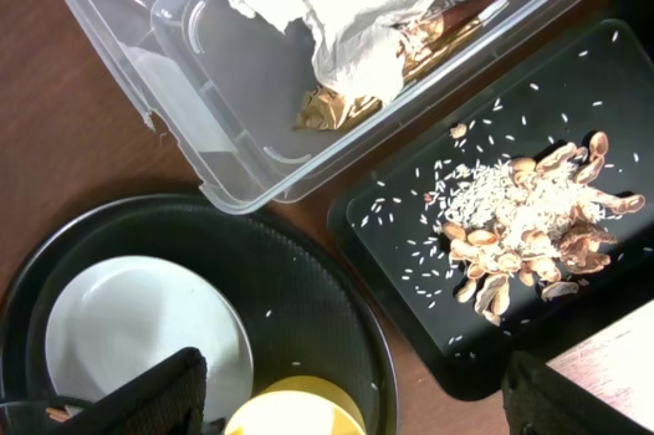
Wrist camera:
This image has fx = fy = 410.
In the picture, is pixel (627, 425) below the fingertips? Yes.
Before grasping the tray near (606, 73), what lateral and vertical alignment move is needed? 7.3 inches right / 1.9 inches up.
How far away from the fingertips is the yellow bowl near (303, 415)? 11.5 inches.
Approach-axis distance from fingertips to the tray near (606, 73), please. 9.6 inches.
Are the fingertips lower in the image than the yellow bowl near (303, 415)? No.
